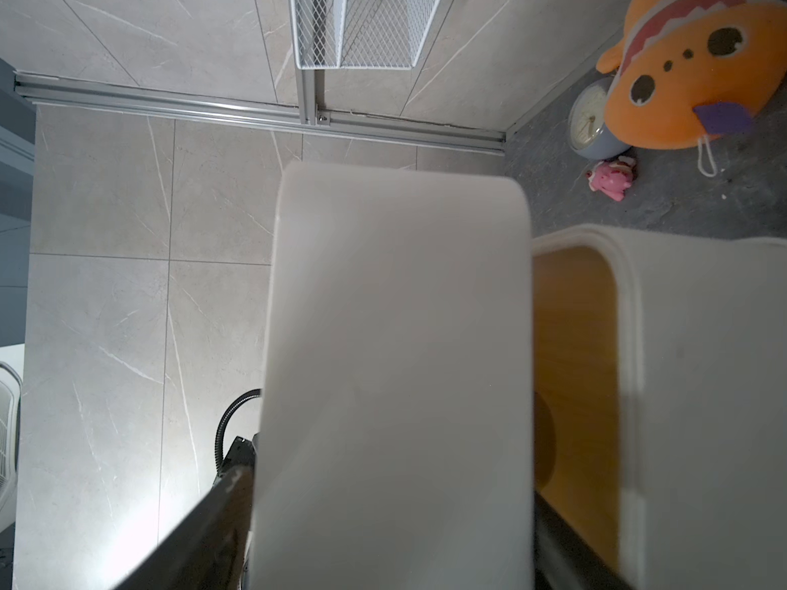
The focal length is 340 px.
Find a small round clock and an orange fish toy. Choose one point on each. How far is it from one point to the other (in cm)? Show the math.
Small round clock: at (592, 139), depth ≈ 41.6 cm
Orange fish toy: at (699, 59), depth ≈ 26.7 cm
Gap across the image ≈ 1.1 cm
Depth gap = 41.6 - 26.7 = 14.9 cm
Straight-line distance = √(gap across the image² + depth gap²) = √(1.1² + 14.9²) = 14.9 cm
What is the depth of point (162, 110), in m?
0.653
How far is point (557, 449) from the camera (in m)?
0.100
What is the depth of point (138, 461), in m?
0.651
